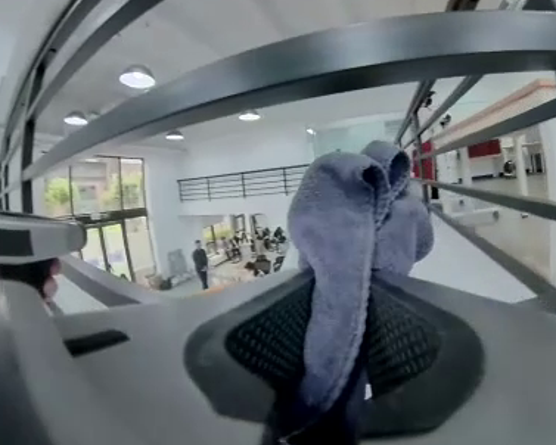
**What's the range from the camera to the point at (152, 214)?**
808 cm

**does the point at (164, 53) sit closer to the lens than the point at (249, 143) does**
Yep

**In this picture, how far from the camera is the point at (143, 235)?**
808 cm

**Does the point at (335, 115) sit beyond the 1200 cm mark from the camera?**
Nope

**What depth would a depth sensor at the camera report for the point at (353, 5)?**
265 cm

